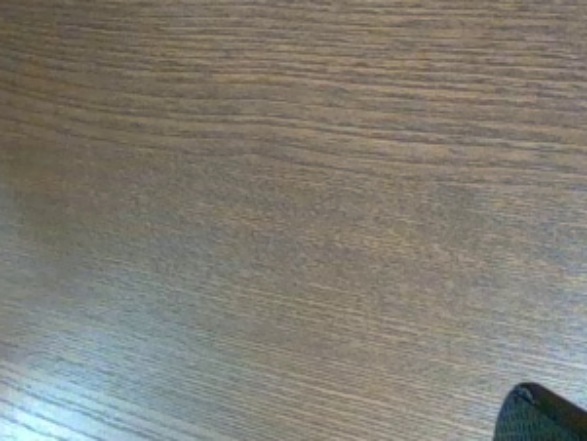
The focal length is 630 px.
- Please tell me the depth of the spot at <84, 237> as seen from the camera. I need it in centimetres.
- about 31.2 centimetres
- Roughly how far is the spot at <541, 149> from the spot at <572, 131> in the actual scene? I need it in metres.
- about 0.012 metres
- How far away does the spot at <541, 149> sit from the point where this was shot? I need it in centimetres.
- about 23.9 centimetres
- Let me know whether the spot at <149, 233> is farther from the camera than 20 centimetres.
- yep
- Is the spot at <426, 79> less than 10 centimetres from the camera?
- nope
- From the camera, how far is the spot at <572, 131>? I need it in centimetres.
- about 23.5 centimetres
